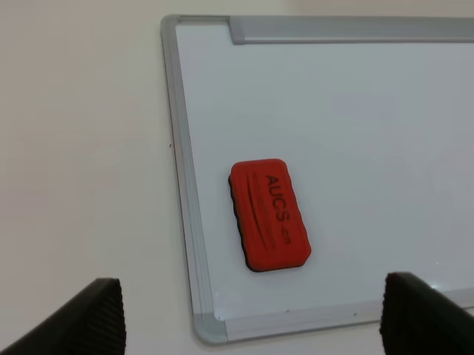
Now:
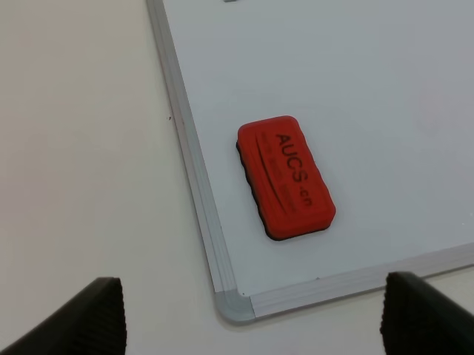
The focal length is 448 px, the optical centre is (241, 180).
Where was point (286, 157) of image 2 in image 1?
[272, 197]
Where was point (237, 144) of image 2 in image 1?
[229, 179]
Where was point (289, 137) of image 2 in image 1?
[277, 179]
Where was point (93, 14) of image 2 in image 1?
[111, 40]
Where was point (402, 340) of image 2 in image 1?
on the gripper
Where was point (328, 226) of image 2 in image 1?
[303, 264]
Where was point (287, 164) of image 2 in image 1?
[273, 204]
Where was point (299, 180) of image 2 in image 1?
[282, 219]
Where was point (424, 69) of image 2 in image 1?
[404, 130]
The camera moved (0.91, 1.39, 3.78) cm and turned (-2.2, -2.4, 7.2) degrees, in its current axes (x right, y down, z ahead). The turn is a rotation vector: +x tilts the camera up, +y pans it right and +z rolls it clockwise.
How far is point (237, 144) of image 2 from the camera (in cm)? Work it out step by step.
Match in image 1: (229, 179)
Lens distortion: small
Corrected for the turn = (229, 179) rotated by (2.2, 2.4, -7.2) degrees = (247, 162)
Shift in y = 162 − 144 = 18 px
Pixels from centre = 162 − 180 = -18 px
Depth = (focal length × move down − pixels from centre × move ahead) ÷ shift = (448 × 1.39 − (-18) × 3.78) ÷ 18 = (622.72 − (-68.04)) ÷ 18 = 690.76 ÷ 18 = 38.4 cm
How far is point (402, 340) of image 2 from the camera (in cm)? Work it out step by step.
Match in image 1: it moves with the camera, so can't triangulate
Estimated depth ≈ 8.8 cm
